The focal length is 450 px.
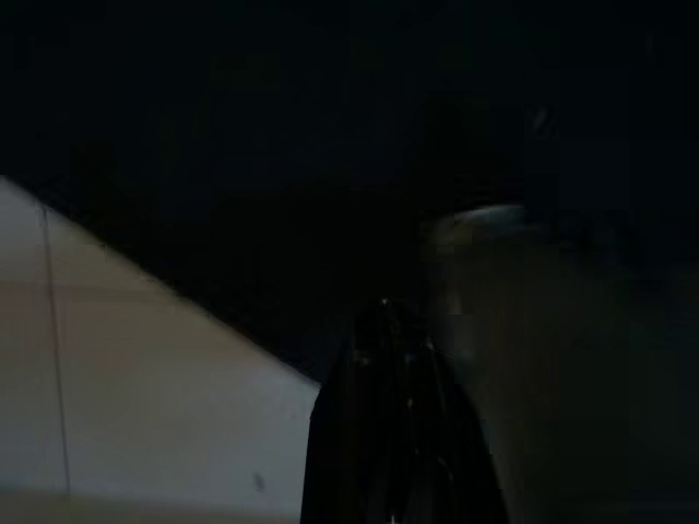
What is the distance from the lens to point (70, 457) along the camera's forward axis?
31.60 inches

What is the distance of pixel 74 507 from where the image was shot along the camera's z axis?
81.0cm

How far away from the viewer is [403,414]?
7.6cm

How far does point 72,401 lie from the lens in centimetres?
78.2

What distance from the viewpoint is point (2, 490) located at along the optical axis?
813mm
